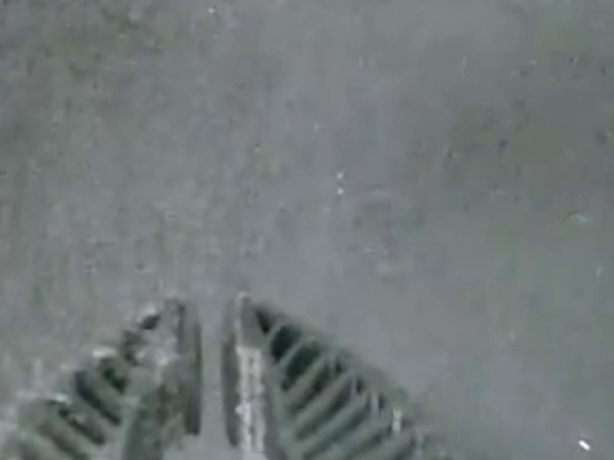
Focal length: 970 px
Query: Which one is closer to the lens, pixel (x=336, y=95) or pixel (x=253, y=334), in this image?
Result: Pixel (x=253, y=334)
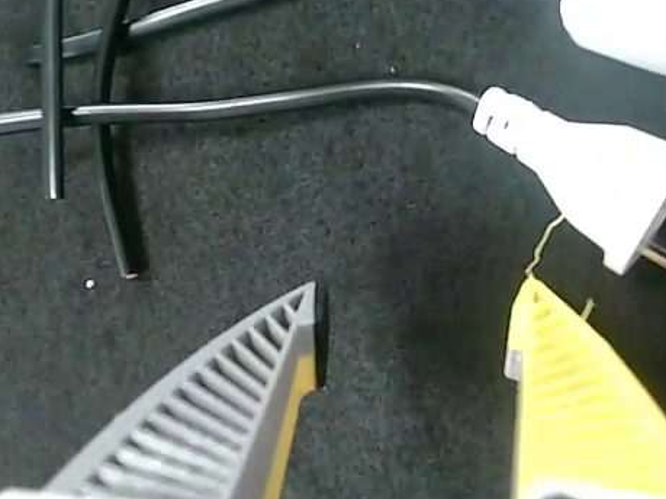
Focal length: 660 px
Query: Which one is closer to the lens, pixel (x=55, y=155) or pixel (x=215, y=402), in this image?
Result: Pixel (x=215, y=402)
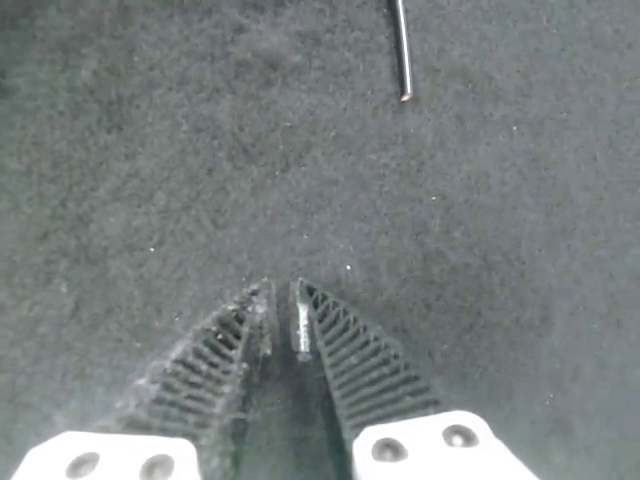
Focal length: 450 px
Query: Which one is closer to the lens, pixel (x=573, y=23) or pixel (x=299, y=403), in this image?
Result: Pixel (x=299, y=403)
